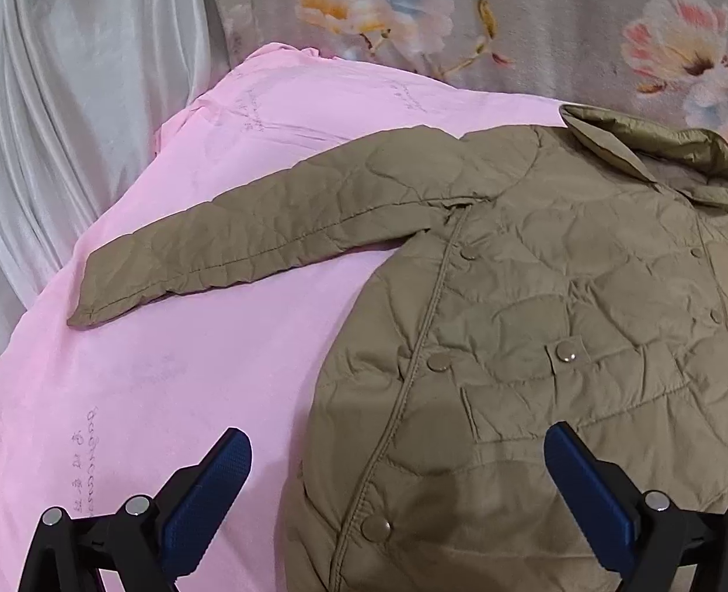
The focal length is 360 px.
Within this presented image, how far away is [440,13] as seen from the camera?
0.425 metres

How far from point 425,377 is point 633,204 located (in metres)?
0.286

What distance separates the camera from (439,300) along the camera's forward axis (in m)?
0.221

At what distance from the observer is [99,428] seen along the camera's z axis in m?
0.202

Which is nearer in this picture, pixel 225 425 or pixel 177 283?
pixel 225 425

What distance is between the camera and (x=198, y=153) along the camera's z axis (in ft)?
1.354

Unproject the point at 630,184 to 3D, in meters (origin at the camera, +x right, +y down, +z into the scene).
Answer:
(0.282, -0.127, 0.293)

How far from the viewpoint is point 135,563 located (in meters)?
0.044

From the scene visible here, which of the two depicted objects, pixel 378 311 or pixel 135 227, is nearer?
pixel 378 311

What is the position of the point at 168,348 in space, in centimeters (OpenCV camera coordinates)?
(-15.2, 3.8, 24.5)

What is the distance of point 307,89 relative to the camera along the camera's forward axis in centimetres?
45.4

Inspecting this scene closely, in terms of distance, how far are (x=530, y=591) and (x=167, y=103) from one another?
688mm

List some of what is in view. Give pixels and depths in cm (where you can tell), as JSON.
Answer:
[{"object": "pink sheet", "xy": [191, 387], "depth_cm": 22.2}, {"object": "grey floral bedspread", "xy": [512, 18]}, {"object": "olive-brown quilted jacket", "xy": [571, 362], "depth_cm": 17.6}]

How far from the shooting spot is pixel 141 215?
1.214 feet

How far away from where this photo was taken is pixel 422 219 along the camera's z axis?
279 millimetres

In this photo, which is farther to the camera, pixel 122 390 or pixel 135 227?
pixel 135 227

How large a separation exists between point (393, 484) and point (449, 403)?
5.1 centimetres

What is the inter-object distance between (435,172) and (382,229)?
8.7 centimetres
